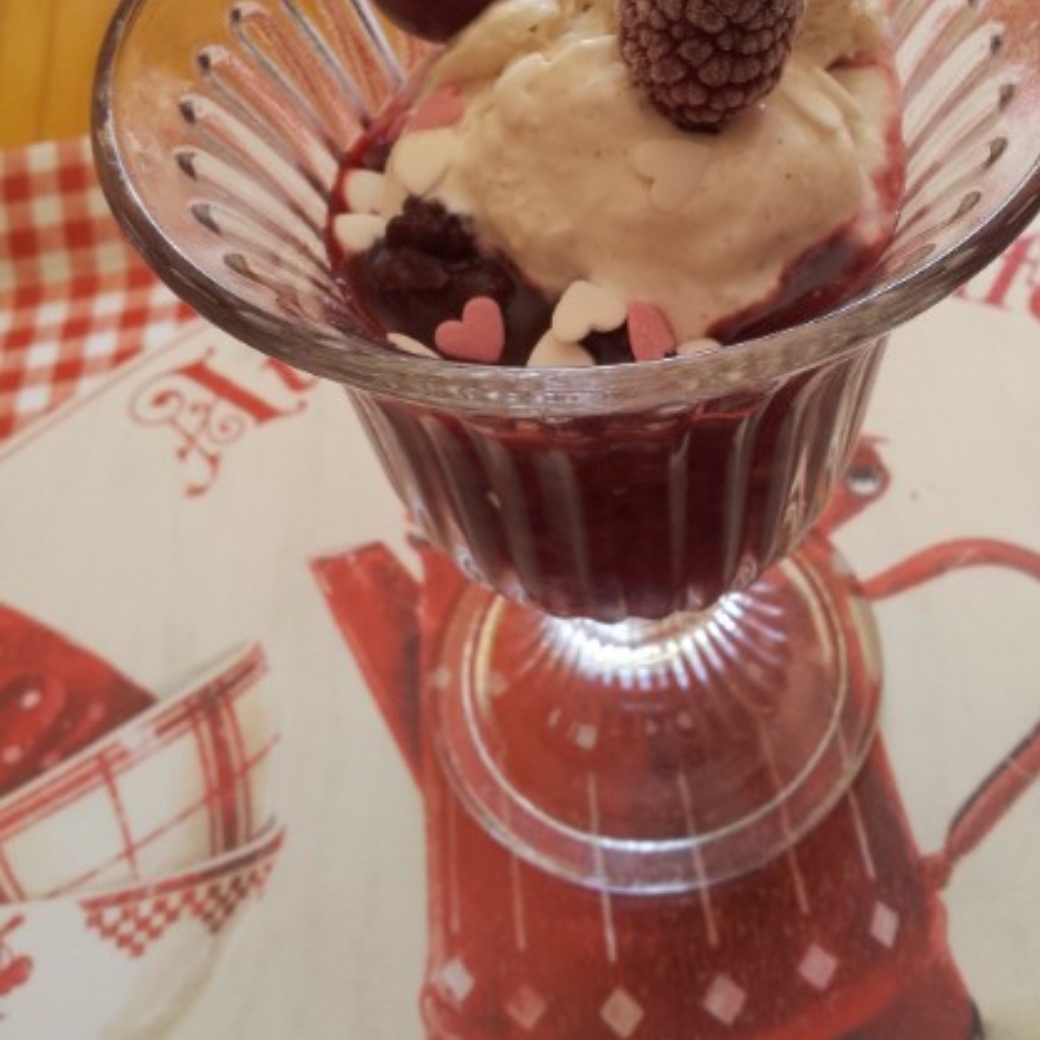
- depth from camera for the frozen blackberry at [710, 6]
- 21.2 cm.
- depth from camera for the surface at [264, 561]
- 29.1 cm.
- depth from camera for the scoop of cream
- 22.2 cm.
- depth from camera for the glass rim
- 20.3 cm.
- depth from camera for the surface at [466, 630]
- 29.4 cm.
